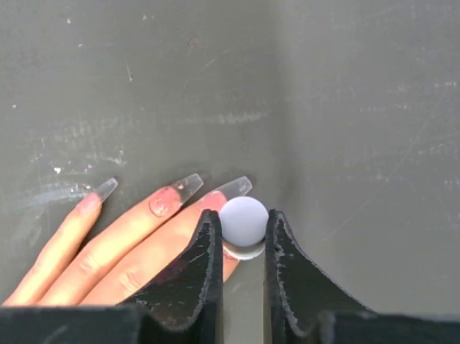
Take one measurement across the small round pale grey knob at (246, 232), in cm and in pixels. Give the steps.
Physical size: about 1.8 cm
Edge pixels: (240, 197), (251, 257)
Apparent size = sqrt((251 - 240)^2 + (257 - 197)^2) = 61 px
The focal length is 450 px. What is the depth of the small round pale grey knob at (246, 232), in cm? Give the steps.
Depth = focal length * physical size / apparent size = 450 * 1.8 / 61 = 13.3 cm
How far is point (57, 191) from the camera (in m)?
0.196
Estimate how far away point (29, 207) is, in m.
0.199
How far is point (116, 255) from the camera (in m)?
0.181
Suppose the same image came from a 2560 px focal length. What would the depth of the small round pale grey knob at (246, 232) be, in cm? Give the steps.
Depth = focal length * physical size / apparent size = 2560 * 1.8 / 61 = 75.5 cm
